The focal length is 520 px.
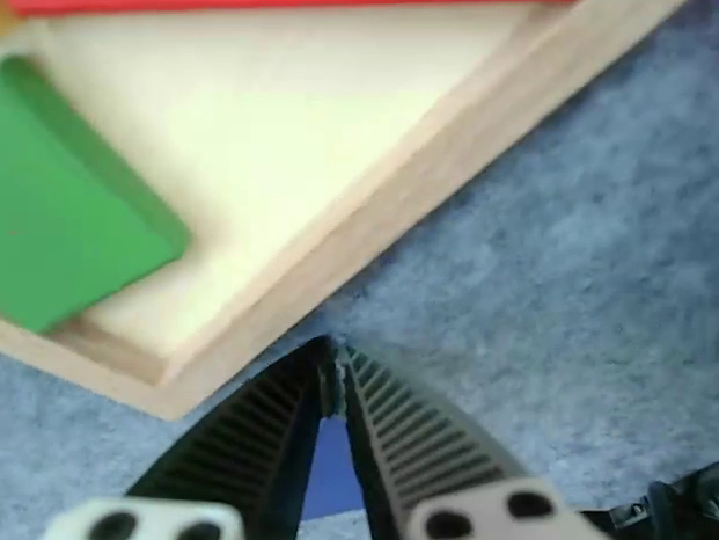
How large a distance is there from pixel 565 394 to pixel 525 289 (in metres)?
0.040

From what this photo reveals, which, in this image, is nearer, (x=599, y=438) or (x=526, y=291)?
(x=526, y=291)

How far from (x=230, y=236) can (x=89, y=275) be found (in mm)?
24

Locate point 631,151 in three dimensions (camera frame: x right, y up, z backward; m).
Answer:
(0.046, 0.020, -0.089)

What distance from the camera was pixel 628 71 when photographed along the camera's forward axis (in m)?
0.080

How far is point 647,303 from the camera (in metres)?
0.113

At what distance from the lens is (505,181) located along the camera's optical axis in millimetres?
92

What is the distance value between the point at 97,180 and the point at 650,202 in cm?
9.4

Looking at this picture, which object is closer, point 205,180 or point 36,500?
point 205,180

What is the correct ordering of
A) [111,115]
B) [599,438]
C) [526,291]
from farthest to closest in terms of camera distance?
[599,438] > [526,291] > [111,115]

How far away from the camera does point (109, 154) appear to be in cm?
8.2

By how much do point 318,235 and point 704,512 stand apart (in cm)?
16.3

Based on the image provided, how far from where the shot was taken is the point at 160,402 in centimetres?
11.4

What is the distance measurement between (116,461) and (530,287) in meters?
0.116

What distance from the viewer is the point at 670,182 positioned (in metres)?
0.093

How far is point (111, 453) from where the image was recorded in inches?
5.46

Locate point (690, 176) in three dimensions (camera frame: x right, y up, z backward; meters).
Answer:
(0.059, 0.017, -0.093)

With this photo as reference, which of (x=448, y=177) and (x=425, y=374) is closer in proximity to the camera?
(x=448, y=177)

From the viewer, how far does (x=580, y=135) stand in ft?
0.284

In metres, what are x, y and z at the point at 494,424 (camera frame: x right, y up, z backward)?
(0.036, -0.041, -0.139)

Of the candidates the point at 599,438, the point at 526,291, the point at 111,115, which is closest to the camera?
the point at 111,115

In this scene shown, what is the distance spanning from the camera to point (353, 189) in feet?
0.291
